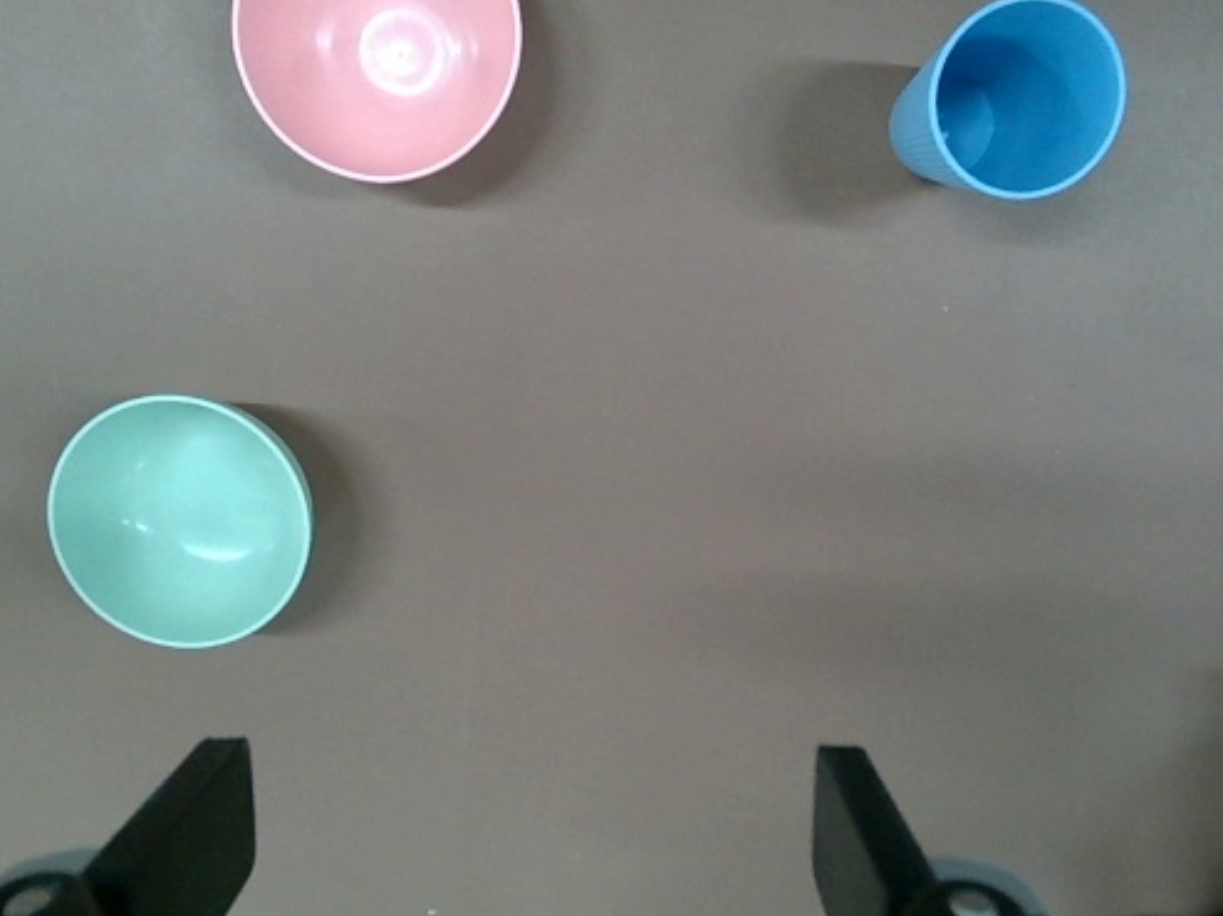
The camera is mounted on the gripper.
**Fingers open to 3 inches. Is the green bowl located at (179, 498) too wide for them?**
Yep

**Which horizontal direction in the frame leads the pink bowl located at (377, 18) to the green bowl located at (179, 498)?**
Left

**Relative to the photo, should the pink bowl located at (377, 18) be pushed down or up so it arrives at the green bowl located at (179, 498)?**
Down

